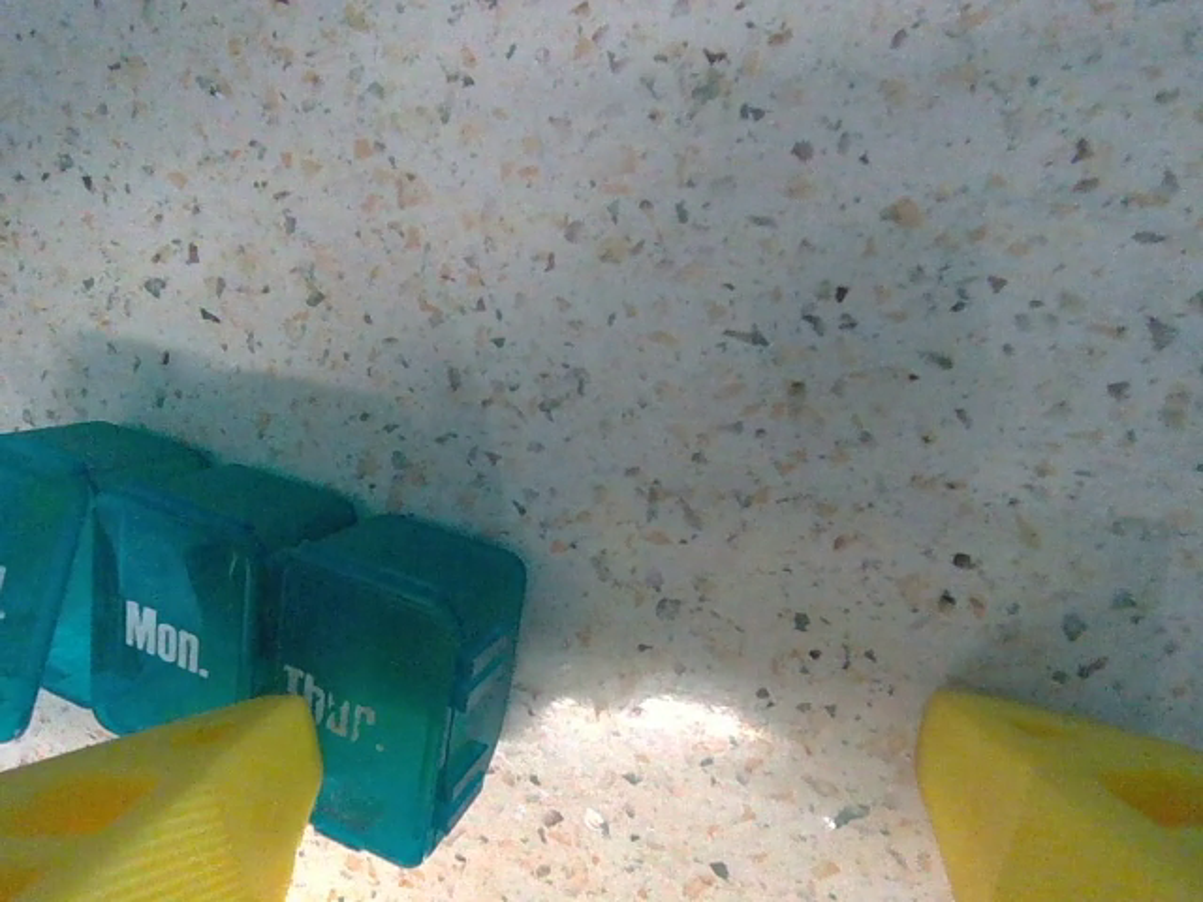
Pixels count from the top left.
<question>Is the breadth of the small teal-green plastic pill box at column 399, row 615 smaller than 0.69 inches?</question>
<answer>No</answer>
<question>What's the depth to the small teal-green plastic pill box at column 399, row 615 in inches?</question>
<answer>Approx. 3.5 inches</answer>
